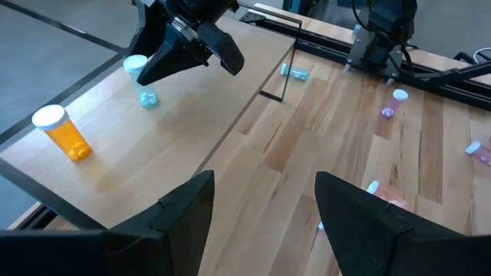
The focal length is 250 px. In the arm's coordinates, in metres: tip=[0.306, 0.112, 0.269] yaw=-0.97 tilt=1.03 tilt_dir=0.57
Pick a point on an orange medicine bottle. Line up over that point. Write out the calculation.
Orange medicine bottle: at (51, 121)
Where the gripper would land: below the image
Gap right in the image ~ -0.186 m
Gap up in the image ~ 0.102 m
Image right, in the arm's axes = (cos(yaw), sin(yaw)) = (cos(-0.97), sin(-0.97)) = (0.565, -0.825)
Image up, in the arm's axes = (-sin(yaw), cos(yaw)) = (0.825, 0.565)
Move = gap right * image right + gap up * image up = -0.186 * (0.565, -0.825) + 0.102 * (0.825, 0.565) = (-0.021, 0.211) m
New position = tip + move = (0.306, 0.112) + (-0.021, 0.211) = (0.285, 0.323) m
Length of the move = sqrt((-0.021)**2 + 0.211**2) = 0.212 m
Lined up already (within 0.02 m)? 0.212 >= 0.02, so no
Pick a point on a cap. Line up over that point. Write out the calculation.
Cap: at (135, 61)
Where the gripper would land: below the image
Gap right in the image ~ -0.132 m
Gap up in the image ~ 0.190 m
Image right, in the arm's axes = (cos(yaw), sin(yaw)) = (cos(-0.97), sin(-0.97)) = (0.565, -0.825)
Image up, in the arm's axes = (-sin(yaw), cos(yaw)) = (0.825, 0.565)
Move = gap right * image right + gap up * image up = -0.132 * (0.565, -0.825) + 0.190 * (0.825, 0.565) = (0.082, 0.216) m
New position = tip + move = (0.306, 0.112) + (0.082, 0.216) = (0.388, 0.328) m
Length of the move = sqrt(0.082**2 + 0.216**2) = 0.231 m
Lined up already (within 0.02 m)? 0.231 >= 0.02, so no
